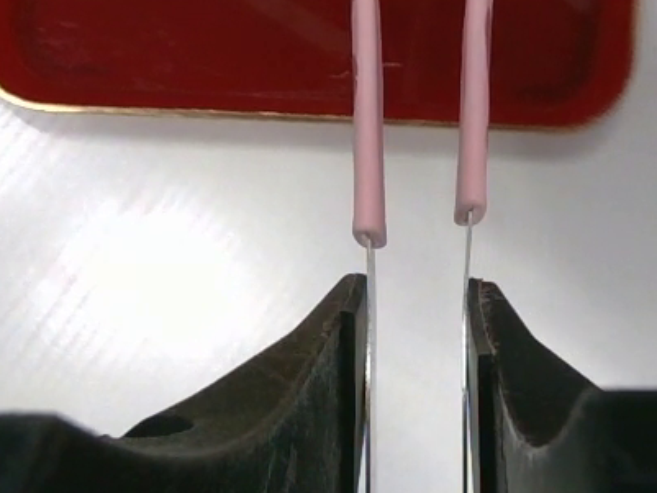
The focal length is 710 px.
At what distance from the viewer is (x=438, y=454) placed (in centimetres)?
30.4

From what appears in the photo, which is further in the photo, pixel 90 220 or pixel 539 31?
pixel 90 220

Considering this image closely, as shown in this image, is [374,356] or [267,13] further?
[374,356]

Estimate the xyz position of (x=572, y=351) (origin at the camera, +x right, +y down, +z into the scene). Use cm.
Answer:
(10.4, 4.5, 29.2)

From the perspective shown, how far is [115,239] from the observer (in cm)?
29.3

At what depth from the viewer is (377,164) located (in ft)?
0.483

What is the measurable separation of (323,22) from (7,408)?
197mm

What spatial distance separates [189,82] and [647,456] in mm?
265

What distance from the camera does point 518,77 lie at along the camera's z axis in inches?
10.63

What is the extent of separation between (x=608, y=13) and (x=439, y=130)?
80 mm

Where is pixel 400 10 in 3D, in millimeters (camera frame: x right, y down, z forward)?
(28, -91, 268)

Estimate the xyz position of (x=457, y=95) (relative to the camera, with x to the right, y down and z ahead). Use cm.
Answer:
(5.1, -5.9, 27.2)

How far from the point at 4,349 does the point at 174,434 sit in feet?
0.835

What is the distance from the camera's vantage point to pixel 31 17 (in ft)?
0.908

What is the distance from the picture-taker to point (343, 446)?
0.098m

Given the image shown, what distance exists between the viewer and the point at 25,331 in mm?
302

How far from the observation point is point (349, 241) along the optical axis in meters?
0.289

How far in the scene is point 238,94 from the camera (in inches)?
10.91

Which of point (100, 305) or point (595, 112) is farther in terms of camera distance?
point (100, 305)

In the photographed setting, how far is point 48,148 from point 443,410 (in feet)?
0.613
